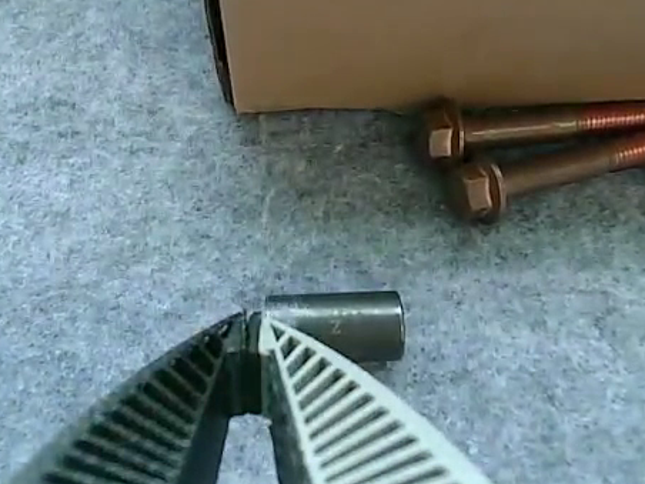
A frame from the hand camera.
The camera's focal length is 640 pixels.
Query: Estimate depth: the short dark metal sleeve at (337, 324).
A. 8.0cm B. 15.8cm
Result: B. 15.8cm
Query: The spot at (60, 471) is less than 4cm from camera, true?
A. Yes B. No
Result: B. No
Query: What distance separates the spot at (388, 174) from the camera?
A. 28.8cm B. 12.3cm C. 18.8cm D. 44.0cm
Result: C. 18.8cm
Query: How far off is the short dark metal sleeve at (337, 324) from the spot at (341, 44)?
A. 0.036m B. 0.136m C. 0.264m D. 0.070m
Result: D. 0.070m
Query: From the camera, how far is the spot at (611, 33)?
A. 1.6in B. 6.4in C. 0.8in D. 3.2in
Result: B. 6.4in
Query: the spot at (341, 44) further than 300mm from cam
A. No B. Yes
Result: A. No
